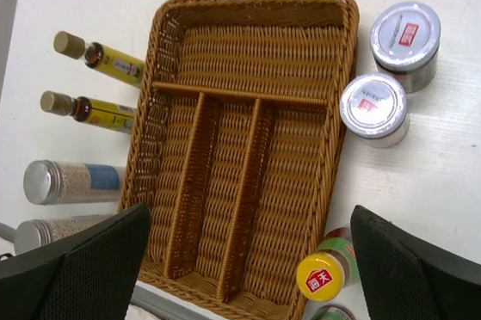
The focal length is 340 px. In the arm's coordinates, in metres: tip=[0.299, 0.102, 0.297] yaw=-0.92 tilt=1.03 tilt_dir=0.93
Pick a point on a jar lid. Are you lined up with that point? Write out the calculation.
Jar lid: pixel (404, 40)
Going straight down, the gripper lands at: (359, 205)
Offset right in the picture ≈ 0.060 m
Offset up in the picture ≈ 0.151 m
Picture right, in the arm's axes = (cos(yaw), sin(yaw)) = (cos(-0.92), sin(-0.92)) = (0.606, -0.796)
Picture up, in the arm's axes = (-sin(yaw), cos(yaw)) = (0.796, 0.606)
Move = offset right · picture right + offset up · picture up = 0.060 · (0.606, -0.796) + 0.151 · (0.796, 0.606) = (0.157, 0.044) m
Goal = tip + move = (0.299, 0.102) + (0.157, 0.044) = (0.456, 0.146) m
Distance to move = √(0.157² + 0.044²) = 0.163 m
Lined up (within 0.02 m)? 0.163 ≥ 0.02, so no
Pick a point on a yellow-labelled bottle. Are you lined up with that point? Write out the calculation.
Yellow-labelled bottle: pixel (107, 60)
Going straight down, the gripper lands at: (359, 205)
Offset right in the picture ≈ -0.325 m
Offset up in the picture ≈ 0.199 m
Picture right, in the arm's axes = (cos(yaw), sin(yaw)) = (cos(-0.92), sin(-0.92)) = (0.606, -0.796)
Picture up, in the arm's axes = (-sin(yaw), cos(yaw)) = (0.796, 0.606)
Move = offset right · picture right + offset up · picture up = -0.325 · (0.606, -0.796) + 0.199 · (0.796, 0.606) = (-0.039, 0.379) m
Goal = tip + move = (0.299, 0.102) + (-0.039, 0.379) = (0.260, 0.481) m
Distance to move = √((-0.039)² + 0.379²) = 0.381 m
Lined up (within 0.02 m)? 0.381 ≥ 0.02, so no
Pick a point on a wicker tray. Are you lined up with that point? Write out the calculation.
Wicker tray: pixel (236, 146)
Going straight down, the gripper lands at: (359, 205)
Offset right in the picture ≈ -0.166 m
Offset up in the picture ≈ 0.080 m
Picture right, in the arm's axes = (cos(yaw), sin(yaw)) = (cos(-0.92), sin(-0.92)) = (0.606, -0.796)
Picture up, in the arm's axes = (-sin(yaw), cos(yaw)) = (0.796, 0.606)
Move = offset right · picture right + offset up · picture up = -0.166 · (0.606, -0.796) + 0.080 · (0.796, 0.606) = (-0.037, 0.181) m
Goal = tip + move = (0.299, 0.102) + (-0.037, 0.181) = (0.262, 0.283) m
Distance to move = √((-0.037)² + 0.181²) = 0.185 m
Lined up (within 0.02 m)? 0.185 ≥ 0.02, so no
